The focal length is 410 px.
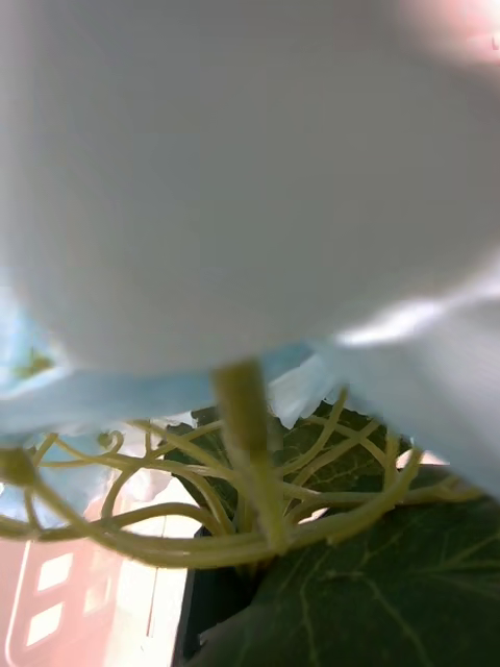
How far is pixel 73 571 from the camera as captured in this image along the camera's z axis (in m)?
0.233

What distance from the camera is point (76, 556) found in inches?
9.26

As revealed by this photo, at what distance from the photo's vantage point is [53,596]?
220 millimetres

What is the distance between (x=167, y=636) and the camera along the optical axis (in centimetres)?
25.5

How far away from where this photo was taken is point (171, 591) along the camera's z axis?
0.854 ft
